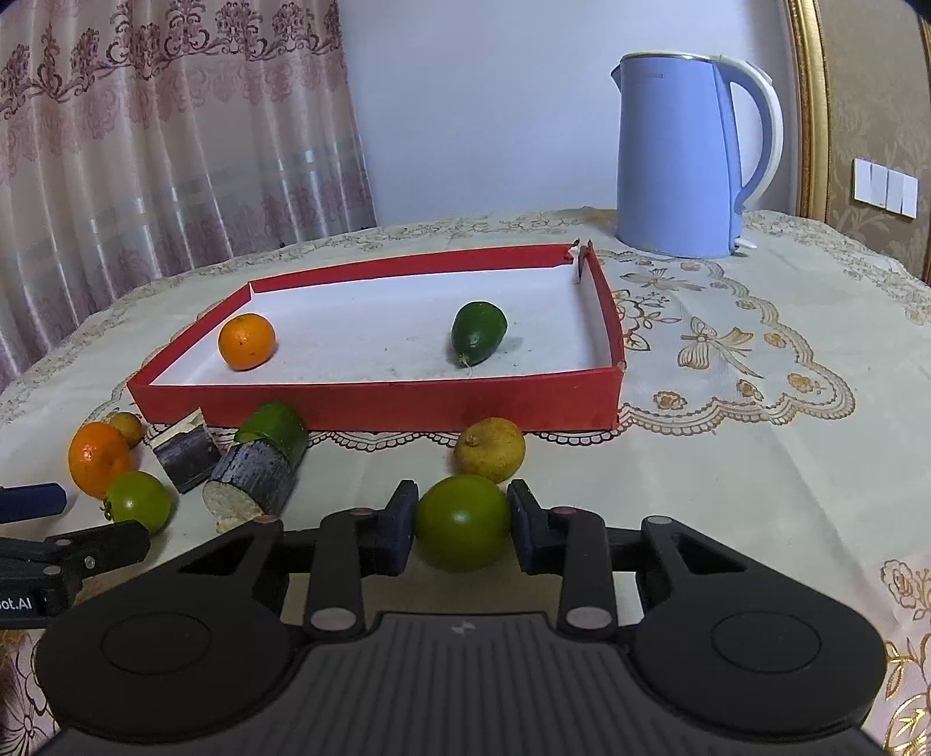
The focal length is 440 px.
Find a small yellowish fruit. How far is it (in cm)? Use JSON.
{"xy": [128, 428], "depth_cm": 22.8}
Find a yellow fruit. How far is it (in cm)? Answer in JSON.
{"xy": [489, 451], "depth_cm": 17.1}
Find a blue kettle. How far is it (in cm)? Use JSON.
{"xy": [681, 157], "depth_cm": 35.8}
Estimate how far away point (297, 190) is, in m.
1.122
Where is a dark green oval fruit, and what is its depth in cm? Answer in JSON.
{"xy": [479, 332], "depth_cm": 25.1}
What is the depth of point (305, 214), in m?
1.168
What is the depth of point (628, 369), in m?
0.241
